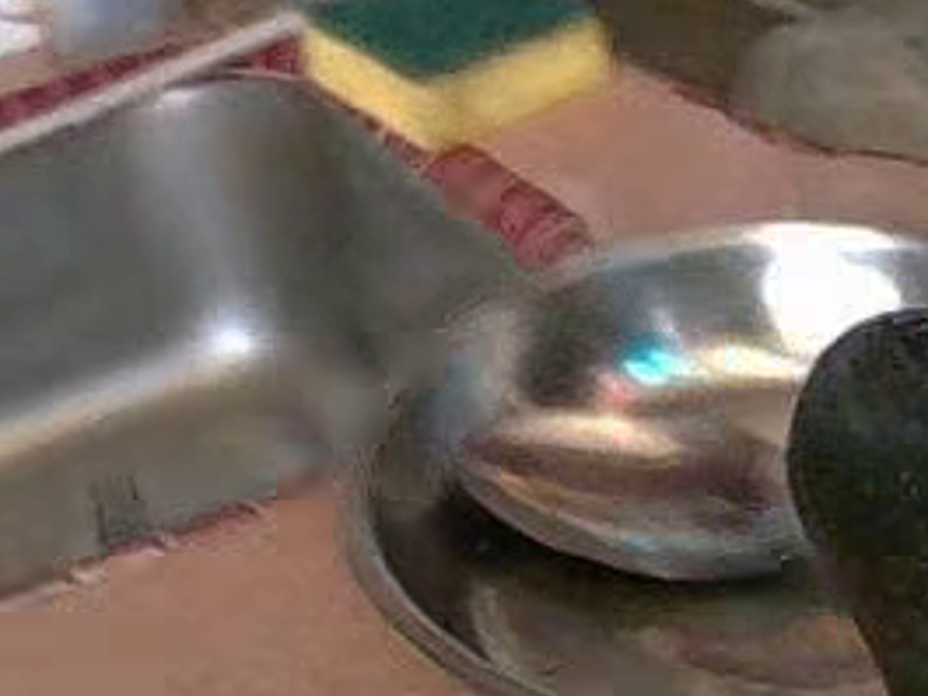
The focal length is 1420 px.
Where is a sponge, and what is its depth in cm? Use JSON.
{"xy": [460, 50], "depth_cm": 44.8}
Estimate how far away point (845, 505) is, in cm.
9.6
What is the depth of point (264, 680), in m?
0.249
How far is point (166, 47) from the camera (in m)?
0.602
